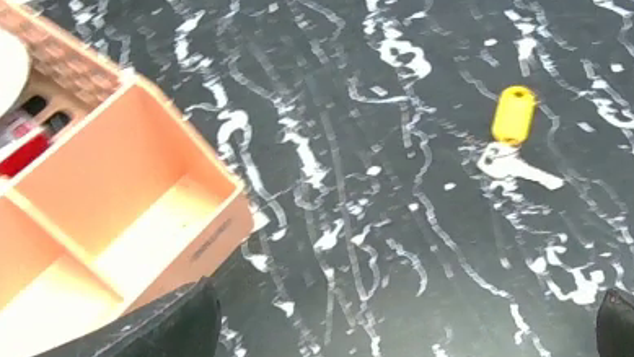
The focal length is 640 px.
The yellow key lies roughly 11.7 inches from the fingertips.
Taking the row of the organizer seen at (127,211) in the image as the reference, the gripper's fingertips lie below it.
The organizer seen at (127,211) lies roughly 10.9 inches from the fingertips.
